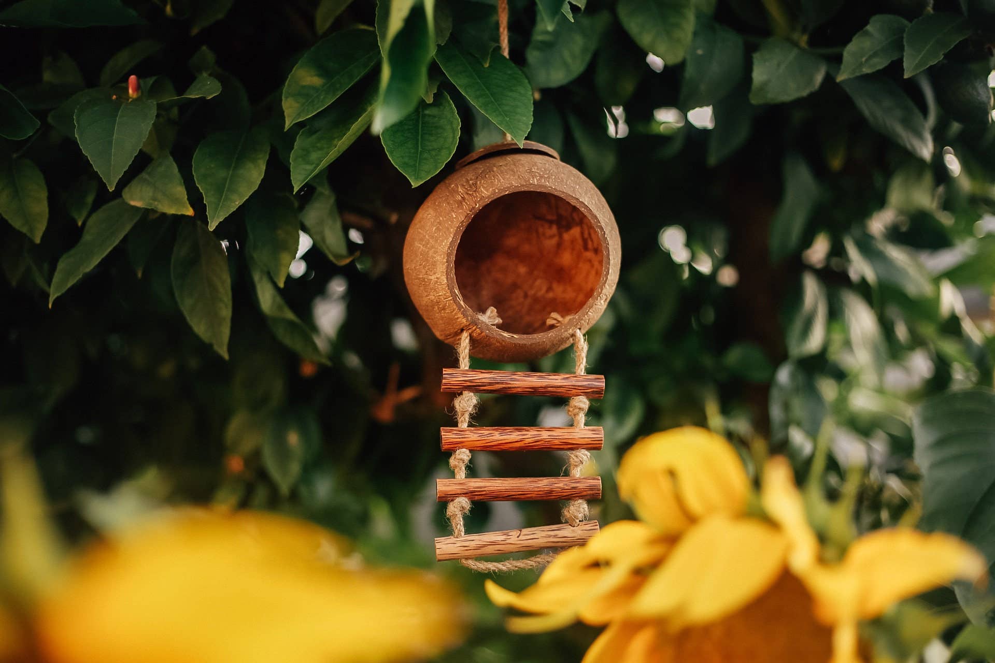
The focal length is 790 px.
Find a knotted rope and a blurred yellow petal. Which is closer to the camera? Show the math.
Knotted rope: pixel (464, 455), depth ~ 44.9 cm
Blurred yellow petal: pixel (891, 572), depth ~ 28.1 cm
Compare the depths: 28.1 < 44.9
Closer to the camera: blurred yellow petal
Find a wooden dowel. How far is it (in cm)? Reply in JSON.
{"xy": [513, 539], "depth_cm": 44.0}
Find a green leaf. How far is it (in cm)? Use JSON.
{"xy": [203, 283], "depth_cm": 47.8}
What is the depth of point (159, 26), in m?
0.523
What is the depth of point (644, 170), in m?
0.713
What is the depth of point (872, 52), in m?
0.483
